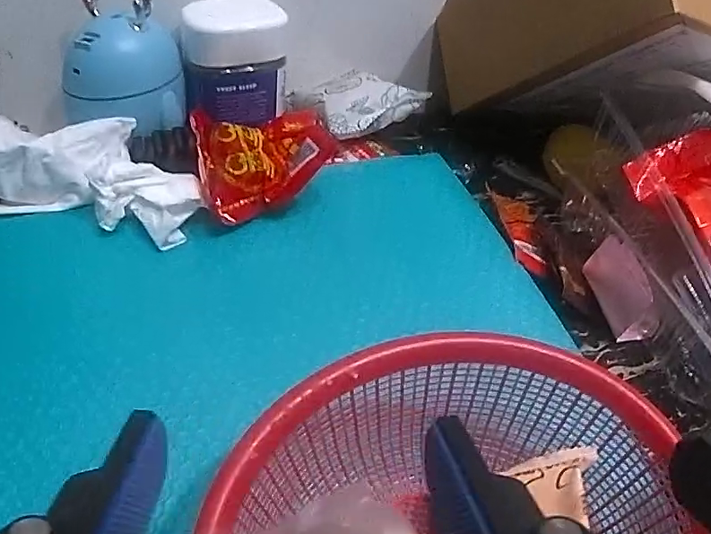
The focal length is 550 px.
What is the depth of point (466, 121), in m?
0.423
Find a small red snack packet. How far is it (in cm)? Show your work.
Location: (249, 167)
Endpoints: (198, 167), (320, 166)
Apparent size = sqrt((320 - 198)^2 + (167 - 166)^2) = 122 px
Actual size: about 7.1 cm
Distance = focal length * actual size / apparent size = 550 * 7.1 / 122 = 32.0 cm
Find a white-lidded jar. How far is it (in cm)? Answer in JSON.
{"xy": [235, 41], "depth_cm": 32.5}
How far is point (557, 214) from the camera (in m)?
0.345
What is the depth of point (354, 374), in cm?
19.1
